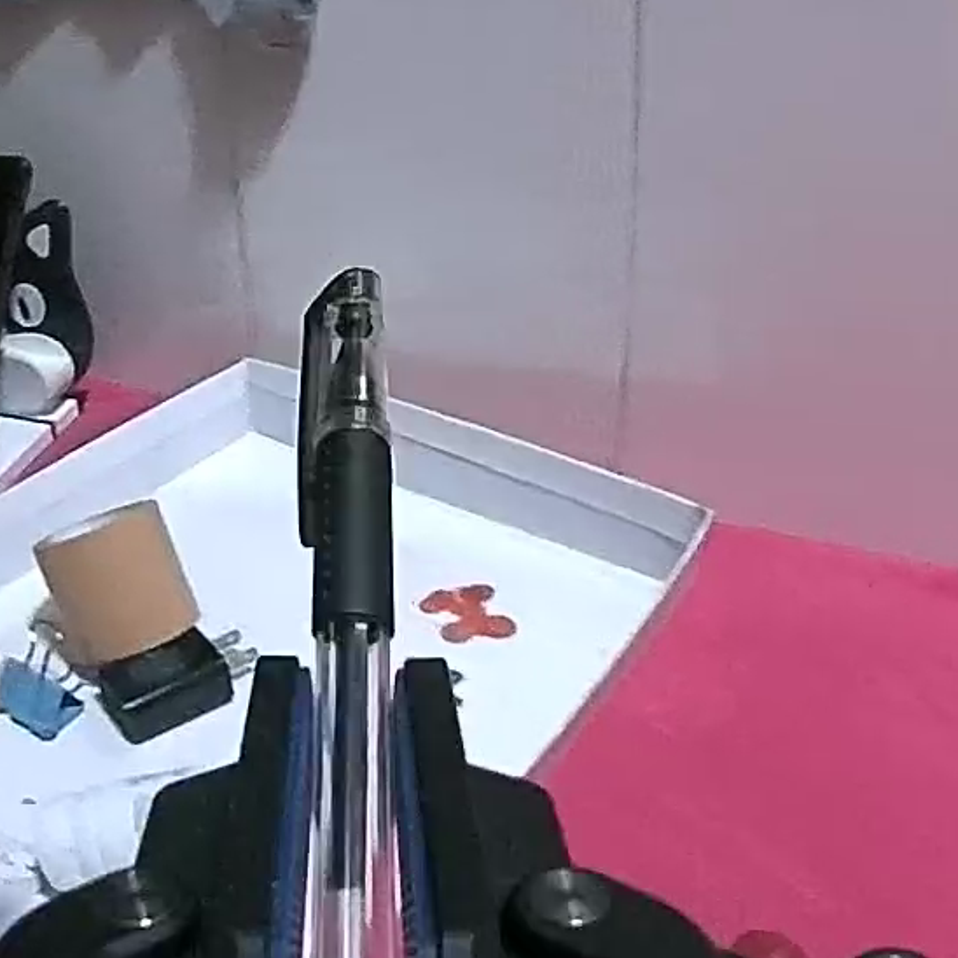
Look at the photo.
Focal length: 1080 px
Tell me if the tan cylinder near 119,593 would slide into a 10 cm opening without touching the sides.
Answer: Yes.
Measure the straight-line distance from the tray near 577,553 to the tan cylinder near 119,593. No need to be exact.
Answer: Close to 20 cm.
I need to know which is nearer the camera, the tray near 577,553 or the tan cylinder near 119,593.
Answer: That's the tan cylinder.
